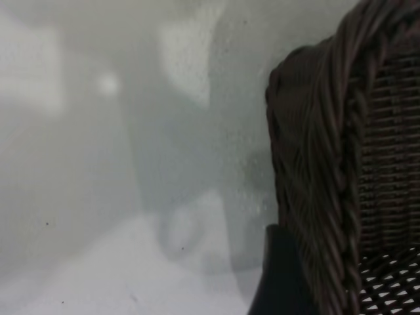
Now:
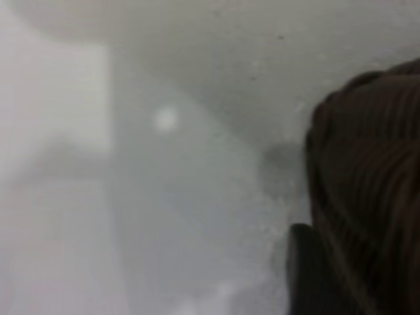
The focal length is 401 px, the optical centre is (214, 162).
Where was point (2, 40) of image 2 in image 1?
[50, 24]
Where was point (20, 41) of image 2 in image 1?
[62, 25]
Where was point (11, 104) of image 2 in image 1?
[56, 69]
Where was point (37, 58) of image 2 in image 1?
[74, 37]
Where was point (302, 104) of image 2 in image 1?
[262, 74]
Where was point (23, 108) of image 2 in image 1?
[64, 73]
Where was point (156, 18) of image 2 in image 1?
[157, 10]
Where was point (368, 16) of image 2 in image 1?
[308, 11]
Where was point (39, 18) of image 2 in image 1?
[76, 8]
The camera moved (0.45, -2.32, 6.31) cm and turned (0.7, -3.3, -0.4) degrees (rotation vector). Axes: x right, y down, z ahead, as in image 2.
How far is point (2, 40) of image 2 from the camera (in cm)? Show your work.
Match in image 1: (50, 24)
Lens distortion: small
Corrected for the turn = (50, 24) rotated by (-0.7, 3.3, 0.4) degrees = (78, 31)
Parallax in x = 78 - 2 = 76 px
Pixels from centre = 78 - 214 = -136 px
Depth = (focal length · move right - pixels from centre · move ahead) / parallax = (401 · 0.45 - (-136) · 6.31) / 76 = (180.45 - (-858.16)) / 76 = 1038.61 / 76 = 13.7 cm
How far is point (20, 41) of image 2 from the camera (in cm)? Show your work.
Match in image 1: (62, 25)
Lens distortion: small
Corrected for the turn = (62, 25) rotated by (-0.7, 3.3, 0.4) degrees = (89, 32)
Parallax in x = 89 - 20 = 69 px
Pixels from centre = 89 - 214 = -125 px
Depth = (focal length · move right - pixels from centre · move ahead) / parallax = (401 · 0.45 - (-125) · 6.31) / 69 = (180.45 - (-788.75)) / 69 = 969.2 / 69 = 14.0 cm
